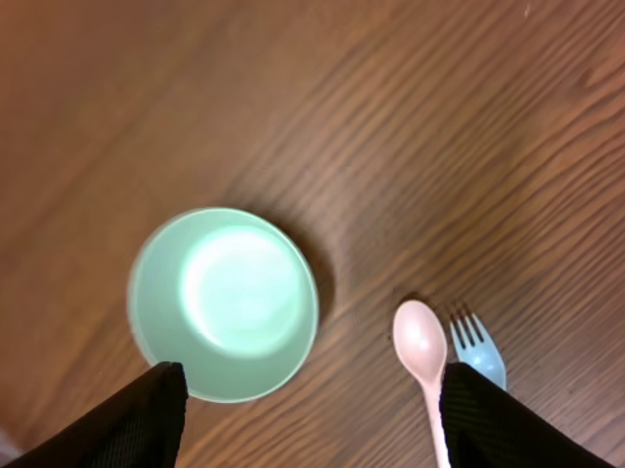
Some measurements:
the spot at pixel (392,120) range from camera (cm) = 28.2
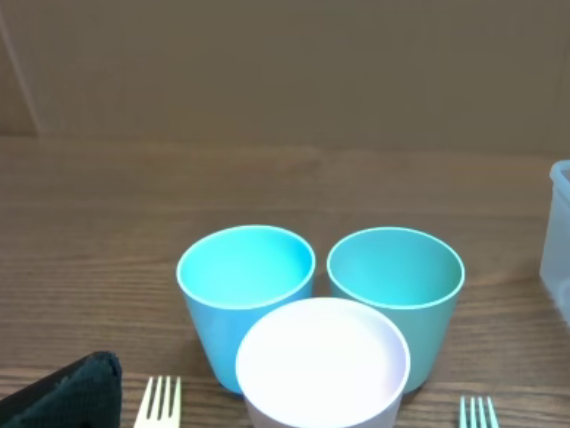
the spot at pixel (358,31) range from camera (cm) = 53.3
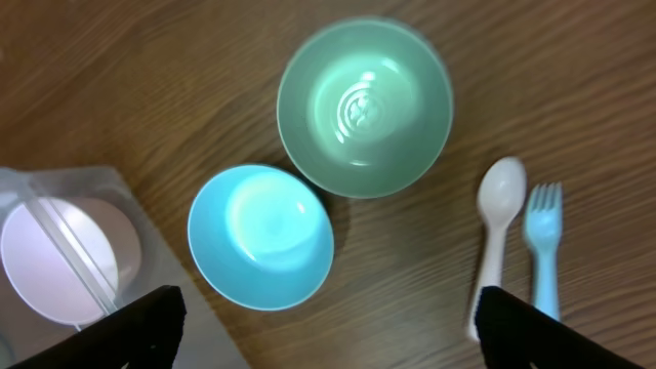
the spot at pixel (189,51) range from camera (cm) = 29.2
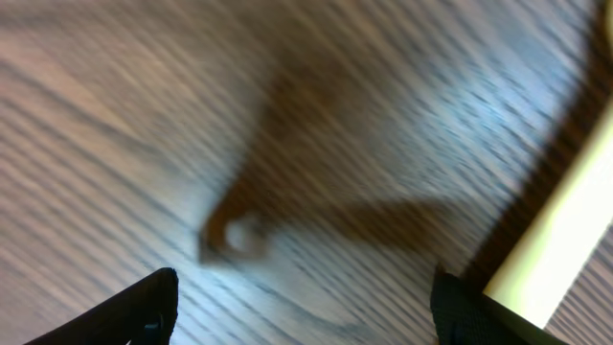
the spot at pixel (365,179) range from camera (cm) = 8.9
